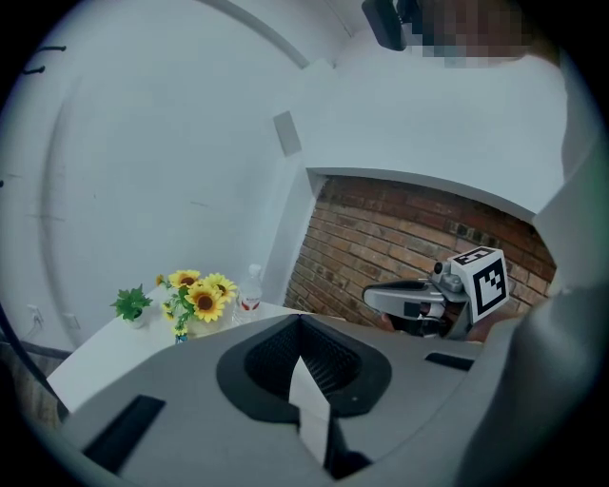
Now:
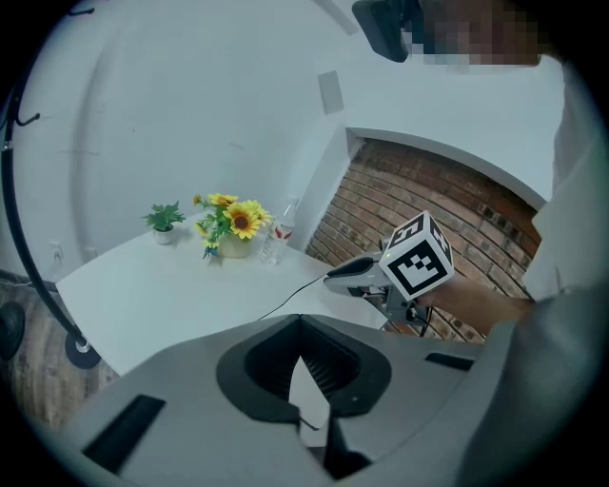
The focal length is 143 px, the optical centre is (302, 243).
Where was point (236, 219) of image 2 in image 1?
[199, 301]
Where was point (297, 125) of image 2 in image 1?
[257, 172]
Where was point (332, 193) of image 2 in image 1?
[303, 234]
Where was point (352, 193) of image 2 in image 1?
[322, 232]
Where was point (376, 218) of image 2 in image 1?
[348, 255]
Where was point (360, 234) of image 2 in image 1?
[335, 273]
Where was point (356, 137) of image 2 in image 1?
[318, 175]
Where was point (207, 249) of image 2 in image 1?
[177, 337]
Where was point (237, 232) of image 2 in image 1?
[202, 316]
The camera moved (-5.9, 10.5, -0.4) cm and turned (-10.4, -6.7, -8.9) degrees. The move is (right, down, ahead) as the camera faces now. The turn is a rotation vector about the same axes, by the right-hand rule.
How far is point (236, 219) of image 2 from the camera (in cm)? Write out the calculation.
In image 1: (199, 301)
Lens distortion: too large to triangulate
Depth ≈ 34.2 cm
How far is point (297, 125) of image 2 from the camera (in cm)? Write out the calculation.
In image 1: (257, 172)
Lens distortion: too large to triangulate
Depth ≈ 63.5 cm
